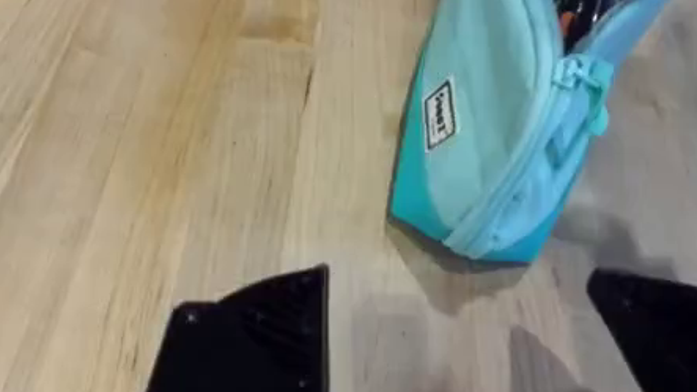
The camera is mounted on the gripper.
(1) The surface at x=151, y=213 from the surface at x=312, y=126, distance?
Solution: The distance is about 0.098 metres.
(2) How far into the scene is the surface at x=397, y=240, counting from the camera?
Solution: Maybe 0.284 metres.
(3) How far away from the viewer does the surface at x=326, y=79 sit?
Solution: The camera is 0.338 metres from the surface at x=326, y=79.
(4) Which has the larger distance to the camera, the surface at x=112, y=211 or the surface at x=312, y=126?
Solution: The surface at x=312, y=126, it's more distant.
